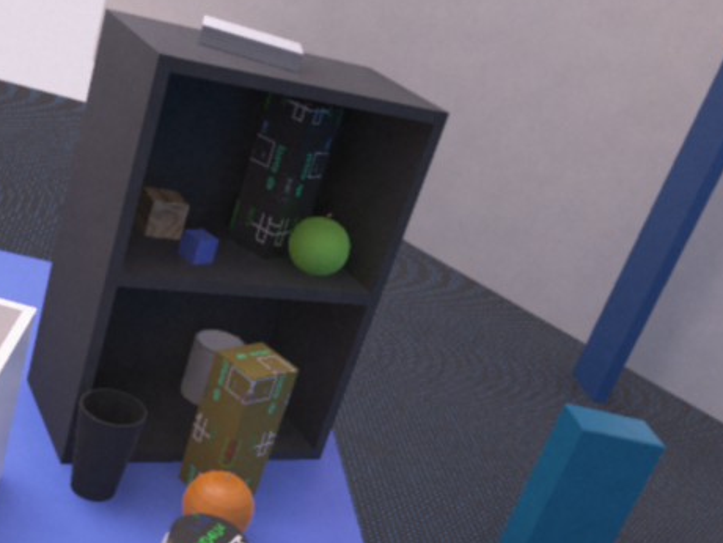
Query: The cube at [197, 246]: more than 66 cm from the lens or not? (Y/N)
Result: Y.
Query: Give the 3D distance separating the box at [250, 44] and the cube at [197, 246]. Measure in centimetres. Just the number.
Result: 23.9
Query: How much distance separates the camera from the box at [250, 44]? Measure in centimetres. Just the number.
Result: 108.3
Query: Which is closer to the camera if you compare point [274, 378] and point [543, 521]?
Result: point [274, 378]
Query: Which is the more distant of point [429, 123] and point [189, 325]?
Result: point [189, 325]
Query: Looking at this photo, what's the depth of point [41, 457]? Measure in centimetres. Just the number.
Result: 112.2
